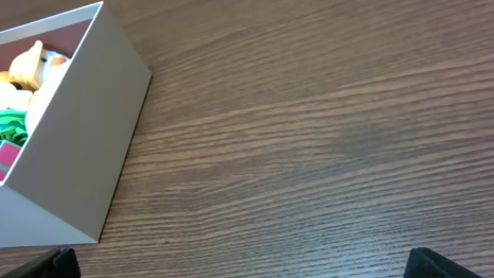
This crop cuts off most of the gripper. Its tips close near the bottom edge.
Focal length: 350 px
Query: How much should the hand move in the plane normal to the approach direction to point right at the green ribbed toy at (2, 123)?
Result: left 7.9 in, down 1.4 in
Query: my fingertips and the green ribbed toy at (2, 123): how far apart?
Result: 11.2 in
